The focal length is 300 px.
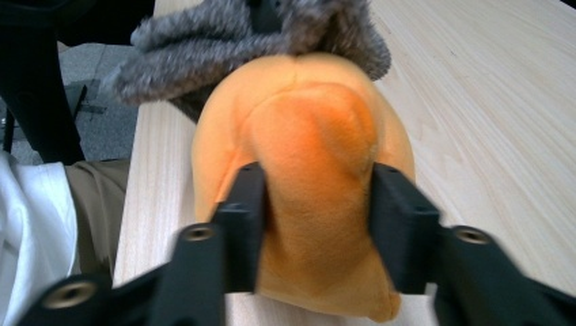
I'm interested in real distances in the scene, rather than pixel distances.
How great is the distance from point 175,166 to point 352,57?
154mm

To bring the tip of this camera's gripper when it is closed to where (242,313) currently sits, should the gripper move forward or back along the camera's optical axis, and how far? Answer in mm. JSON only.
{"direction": "forward", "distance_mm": 51}

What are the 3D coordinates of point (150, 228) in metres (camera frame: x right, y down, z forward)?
(-0.090, 0.043, 0.192)

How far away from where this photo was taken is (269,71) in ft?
0.40

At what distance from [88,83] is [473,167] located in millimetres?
1519

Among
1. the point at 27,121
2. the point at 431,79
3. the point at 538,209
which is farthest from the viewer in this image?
the point at 27,121

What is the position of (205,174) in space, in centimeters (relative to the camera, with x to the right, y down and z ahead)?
(-2.9, 0.4, 10.5)

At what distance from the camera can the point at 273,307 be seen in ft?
0.55

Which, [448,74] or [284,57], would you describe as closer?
[284,57]

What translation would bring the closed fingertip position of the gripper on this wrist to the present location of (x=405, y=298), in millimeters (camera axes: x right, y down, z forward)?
(60, 73, 59)

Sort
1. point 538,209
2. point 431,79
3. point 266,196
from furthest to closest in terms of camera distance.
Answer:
point 431,79
point 538,209
point 266,196

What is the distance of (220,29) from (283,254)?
10.6 centimetres

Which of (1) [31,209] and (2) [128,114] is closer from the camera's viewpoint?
(1) [31,209]

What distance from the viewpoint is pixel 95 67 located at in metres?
1.37

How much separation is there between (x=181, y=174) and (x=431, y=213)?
0.622 ft

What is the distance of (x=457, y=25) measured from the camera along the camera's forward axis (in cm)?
39.1

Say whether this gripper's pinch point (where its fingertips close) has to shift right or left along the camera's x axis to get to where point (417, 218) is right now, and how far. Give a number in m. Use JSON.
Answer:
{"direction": "right", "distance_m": 0.021}

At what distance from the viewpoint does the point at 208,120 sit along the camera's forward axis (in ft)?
0.36

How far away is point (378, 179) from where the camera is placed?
3.47 inches

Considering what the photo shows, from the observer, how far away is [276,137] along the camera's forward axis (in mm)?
89

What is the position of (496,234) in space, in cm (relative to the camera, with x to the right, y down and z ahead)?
(14.3, 4.9, 20.1)

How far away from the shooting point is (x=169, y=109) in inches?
10.42

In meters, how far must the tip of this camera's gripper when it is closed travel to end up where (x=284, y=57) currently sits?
0.06

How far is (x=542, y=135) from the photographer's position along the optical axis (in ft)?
0.87

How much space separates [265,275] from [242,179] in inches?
1.43

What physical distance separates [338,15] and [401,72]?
0.719ft

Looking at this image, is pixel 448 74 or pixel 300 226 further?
pixel 448 74
